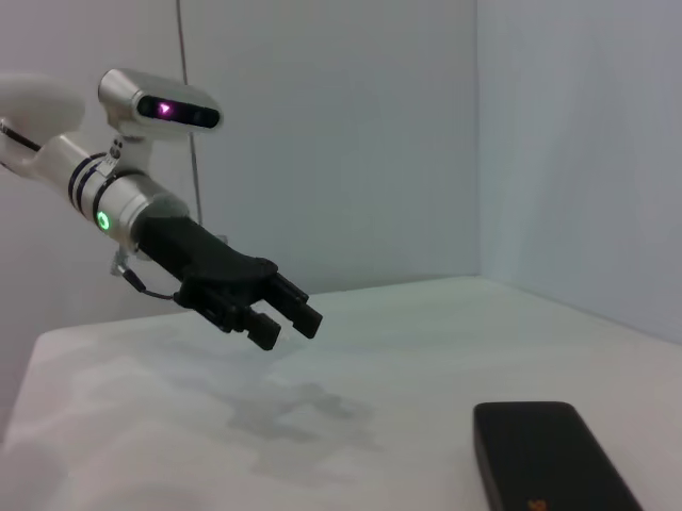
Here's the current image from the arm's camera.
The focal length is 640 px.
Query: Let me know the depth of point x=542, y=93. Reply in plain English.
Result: By my estimate, point x=542, y=93 is 80.2 centimeters from the camera.
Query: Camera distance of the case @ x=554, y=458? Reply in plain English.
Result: Looking through the camera, the case @ x=554, y=458 is about 39.6 centimeters away.
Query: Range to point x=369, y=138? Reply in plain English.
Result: The camera's distance to point x=369, y=138 comes out to 91.2 centimeters.
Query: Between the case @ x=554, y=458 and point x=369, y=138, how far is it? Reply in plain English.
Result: Measured in 3D, the distance from point x=369, y=138 to the case @ x=554, y=458 is 60.0 centimeters.
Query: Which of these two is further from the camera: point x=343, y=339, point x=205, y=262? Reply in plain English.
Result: Out of point x=343, y=339 and point x=205, y=262, the one further from the camera is point x=343, y=339.
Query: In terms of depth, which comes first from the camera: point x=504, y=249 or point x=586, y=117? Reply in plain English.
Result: Between point x=504, y=249 and point x=586, y=117, the one that comes first in depth is point x=586, y=117.
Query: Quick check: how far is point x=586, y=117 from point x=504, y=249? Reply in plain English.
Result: As the crow flies, point x=586, y=117 to point x=504, y=249 is 24.2 centimeters.
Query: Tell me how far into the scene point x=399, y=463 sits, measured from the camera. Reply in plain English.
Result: Looking through the camera, point x=399, y=463 is about 44.4 centimeters away.
